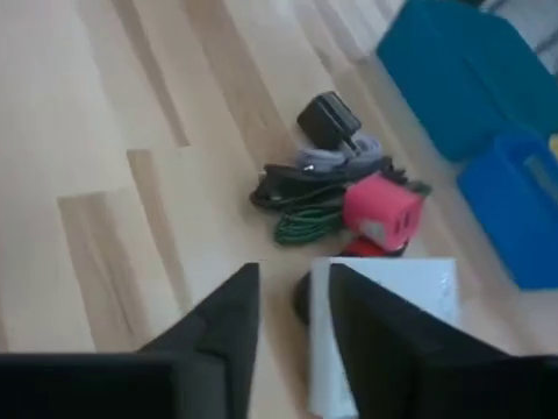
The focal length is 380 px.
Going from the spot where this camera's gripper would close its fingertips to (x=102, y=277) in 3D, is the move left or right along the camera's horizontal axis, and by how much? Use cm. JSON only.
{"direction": "left", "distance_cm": 9.7}

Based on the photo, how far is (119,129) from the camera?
236 mm

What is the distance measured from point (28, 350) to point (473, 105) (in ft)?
1.31

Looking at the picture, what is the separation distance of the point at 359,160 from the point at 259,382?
7.68 inches

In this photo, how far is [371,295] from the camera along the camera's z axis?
0.273 ft

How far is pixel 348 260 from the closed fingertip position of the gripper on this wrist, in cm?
11.9

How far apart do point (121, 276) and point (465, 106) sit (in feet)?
1.15

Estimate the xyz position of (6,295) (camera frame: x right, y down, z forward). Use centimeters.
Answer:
(-12.5, 3.9, 16.6)

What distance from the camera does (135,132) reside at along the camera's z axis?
0.24m

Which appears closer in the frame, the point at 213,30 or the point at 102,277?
the point at 102,277

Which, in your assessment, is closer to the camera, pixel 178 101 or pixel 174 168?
pixel 174 168

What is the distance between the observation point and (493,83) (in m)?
0.58

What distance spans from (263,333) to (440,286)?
0.419ft

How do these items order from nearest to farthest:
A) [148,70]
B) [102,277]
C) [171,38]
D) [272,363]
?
1. [102,277]
2. [272,363]
3. [148,70]
4. [171,38]

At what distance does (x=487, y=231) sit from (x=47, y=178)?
38.1 centimetres

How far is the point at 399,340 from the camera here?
65 millimetres

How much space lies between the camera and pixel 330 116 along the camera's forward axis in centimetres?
29.9

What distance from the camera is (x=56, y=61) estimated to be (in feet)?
0.77

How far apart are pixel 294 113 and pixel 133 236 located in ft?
0.60

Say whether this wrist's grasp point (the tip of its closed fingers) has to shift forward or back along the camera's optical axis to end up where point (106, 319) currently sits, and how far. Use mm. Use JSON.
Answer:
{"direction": "forward", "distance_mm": 73}

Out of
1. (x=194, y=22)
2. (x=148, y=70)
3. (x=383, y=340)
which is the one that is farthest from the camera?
(x=194, y=22)

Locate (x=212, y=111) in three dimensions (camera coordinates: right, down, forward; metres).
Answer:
(-0.051, -0.074, 0.284)

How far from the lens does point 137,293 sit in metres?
0.20

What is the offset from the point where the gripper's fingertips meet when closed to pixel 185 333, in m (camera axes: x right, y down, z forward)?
(-0.021, 0.002, -0.046)

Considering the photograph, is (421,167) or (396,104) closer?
(421,167)

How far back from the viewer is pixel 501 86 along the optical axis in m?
0.58

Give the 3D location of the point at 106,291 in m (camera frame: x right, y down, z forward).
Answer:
(-0.088, 0.042, 0.188)
